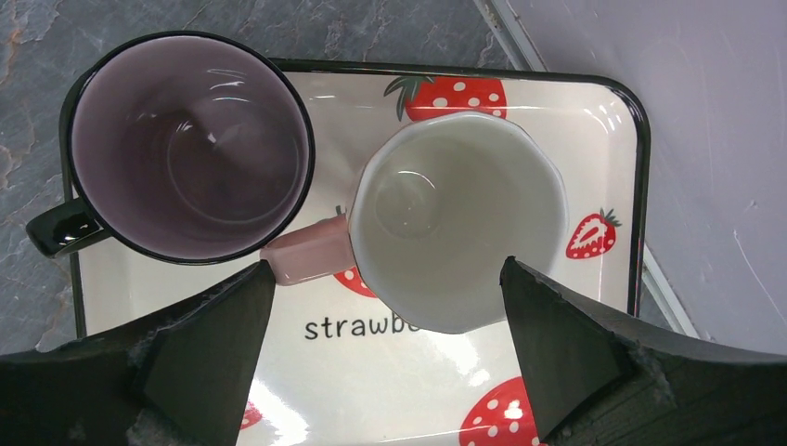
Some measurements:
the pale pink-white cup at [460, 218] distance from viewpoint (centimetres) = 20.5
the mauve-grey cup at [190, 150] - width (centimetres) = 8.7
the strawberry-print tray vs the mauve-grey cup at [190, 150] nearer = mauve-grey cup
